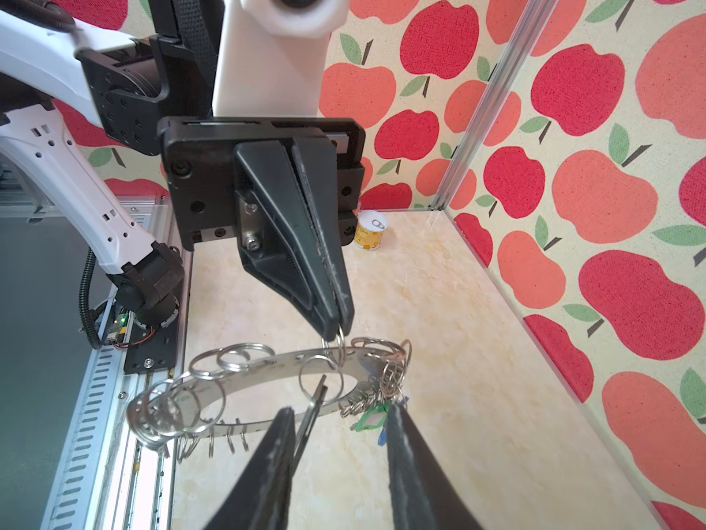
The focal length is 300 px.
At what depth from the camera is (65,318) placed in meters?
0.47

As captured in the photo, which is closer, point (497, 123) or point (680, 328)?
point (680, 328)

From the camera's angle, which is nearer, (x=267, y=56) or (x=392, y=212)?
(x=267, y=56)

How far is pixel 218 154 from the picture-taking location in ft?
0.40

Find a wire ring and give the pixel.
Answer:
[321, 376]

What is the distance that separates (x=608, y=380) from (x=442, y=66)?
2.276 ft

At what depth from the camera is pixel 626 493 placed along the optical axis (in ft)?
1.71

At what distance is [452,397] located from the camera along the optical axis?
0.56 metres

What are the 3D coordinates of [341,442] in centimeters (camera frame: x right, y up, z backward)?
(-1.8, -25.3, -46.6)

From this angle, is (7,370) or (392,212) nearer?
(7,370)

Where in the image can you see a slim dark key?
[309,413]

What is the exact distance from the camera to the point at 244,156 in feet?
0.38

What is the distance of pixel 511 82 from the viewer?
2.372ft

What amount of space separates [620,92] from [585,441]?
58.6cm

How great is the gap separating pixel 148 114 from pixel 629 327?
0.76 meters

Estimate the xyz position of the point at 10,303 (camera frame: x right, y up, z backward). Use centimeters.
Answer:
(-56.8, -6.0, -46.9)

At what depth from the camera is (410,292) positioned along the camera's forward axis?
69.0 cm

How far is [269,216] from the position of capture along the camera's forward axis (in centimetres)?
11.8

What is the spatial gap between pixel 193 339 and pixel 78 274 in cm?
25.5

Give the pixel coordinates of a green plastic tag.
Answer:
(370, 420)
